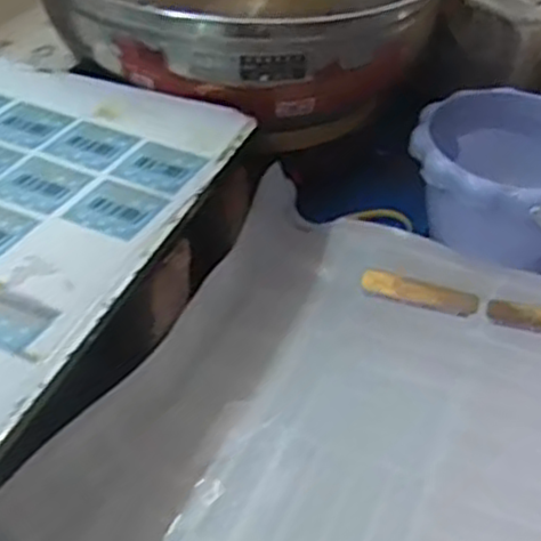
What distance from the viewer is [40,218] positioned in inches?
19.65

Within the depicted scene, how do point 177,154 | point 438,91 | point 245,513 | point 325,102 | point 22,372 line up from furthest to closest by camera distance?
1. point 438,91
2. point 325,102
3. point 177,154
4. point 245,513
5. point 22,372

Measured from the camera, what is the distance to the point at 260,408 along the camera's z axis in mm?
553

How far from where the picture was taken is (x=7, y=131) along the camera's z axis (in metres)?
0.56

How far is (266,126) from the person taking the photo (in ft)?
1.99

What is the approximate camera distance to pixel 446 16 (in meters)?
0.76

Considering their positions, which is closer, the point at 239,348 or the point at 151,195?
the point at 151,195

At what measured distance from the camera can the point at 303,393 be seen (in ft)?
1.83

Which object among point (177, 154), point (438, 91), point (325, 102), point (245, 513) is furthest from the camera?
point (438, 91)

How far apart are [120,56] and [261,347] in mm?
225

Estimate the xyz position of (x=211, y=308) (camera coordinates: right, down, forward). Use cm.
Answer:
(-4.0, 2.7, 59.1)

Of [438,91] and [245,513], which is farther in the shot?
[438,91]

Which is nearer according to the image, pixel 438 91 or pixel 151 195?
pixel 151 195

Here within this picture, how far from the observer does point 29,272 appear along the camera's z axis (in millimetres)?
462

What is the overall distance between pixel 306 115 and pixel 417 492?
0.933 ft

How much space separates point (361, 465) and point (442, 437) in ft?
0.19

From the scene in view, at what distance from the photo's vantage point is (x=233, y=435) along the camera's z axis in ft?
1.76

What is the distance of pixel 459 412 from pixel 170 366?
0.638 feet

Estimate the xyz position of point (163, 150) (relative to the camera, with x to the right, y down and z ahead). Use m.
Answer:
(-0.067, -0.078, 0.546)

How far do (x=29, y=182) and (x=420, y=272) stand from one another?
29.2cm

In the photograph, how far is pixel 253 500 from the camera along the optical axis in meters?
0.49

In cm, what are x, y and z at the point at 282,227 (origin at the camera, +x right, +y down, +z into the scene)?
(1.1, -3.5, 66.8)

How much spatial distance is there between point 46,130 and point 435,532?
0.36 m
